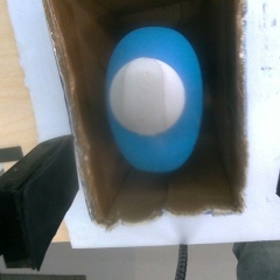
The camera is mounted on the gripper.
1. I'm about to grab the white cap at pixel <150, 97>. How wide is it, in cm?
approximately 3 cm
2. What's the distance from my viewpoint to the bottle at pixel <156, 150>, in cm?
approximately 14 cm
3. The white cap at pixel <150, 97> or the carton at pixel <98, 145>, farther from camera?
the carton
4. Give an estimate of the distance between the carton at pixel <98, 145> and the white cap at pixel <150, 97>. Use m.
approximately 0.08 m
